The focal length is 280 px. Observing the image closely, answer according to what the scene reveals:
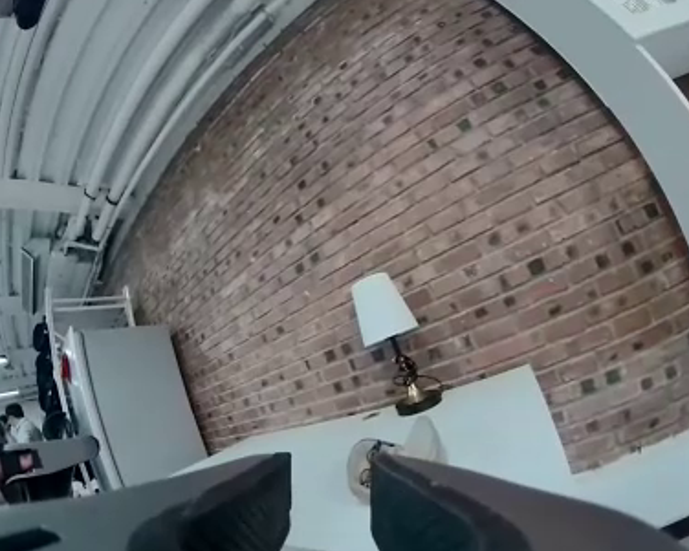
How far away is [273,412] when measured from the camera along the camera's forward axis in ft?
3.471

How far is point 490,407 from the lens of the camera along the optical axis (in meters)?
0.474

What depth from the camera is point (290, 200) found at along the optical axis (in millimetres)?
1072

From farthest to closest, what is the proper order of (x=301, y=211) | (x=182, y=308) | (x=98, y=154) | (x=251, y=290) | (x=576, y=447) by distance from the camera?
(x=98, y=154) → (x=182, y=308) → (x=251, y=290) → (x=301, y=211) → (x=576, y=447)

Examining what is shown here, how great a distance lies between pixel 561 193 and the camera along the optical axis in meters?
0.641

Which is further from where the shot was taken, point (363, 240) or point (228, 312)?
point (228, 312)

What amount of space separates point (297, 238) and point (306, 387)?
568 millimetres

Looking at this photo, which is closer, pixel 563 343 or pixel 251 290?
pixel 563 343

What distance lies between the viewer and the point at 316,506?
338mm

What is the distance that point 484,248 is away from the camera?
733mm

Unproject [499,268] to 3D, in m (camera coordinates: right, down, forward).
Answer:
(0.422, -0.030, 0.711)

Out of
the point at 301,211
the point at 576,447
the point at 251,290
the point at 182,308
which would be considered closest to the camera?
the point at 576,447

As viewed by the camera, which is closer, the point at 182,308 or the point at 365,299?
the point at 365,299

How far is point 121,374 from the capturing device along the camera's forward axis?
1.047 meters

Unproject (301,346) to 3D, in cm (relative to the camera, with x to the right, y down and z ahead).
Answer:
(-16.3, 26.8, 100.7)

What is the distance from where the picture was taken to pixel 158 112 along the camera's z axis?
4.062ft

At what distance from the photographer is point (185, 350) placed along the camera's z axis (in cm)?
140.2

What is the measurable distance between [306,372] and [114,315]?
5.651 ft

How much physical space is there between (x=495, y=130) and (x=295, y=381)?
1.087m

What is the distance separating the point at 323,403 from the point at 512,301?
0.721 meters

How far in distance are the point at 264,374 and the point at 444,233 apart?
0.885 m

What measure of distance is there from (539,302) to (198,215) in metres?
1.534

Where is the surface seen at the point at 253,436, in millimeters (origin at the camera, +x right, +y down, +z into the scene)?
(-417, 730, 1087)
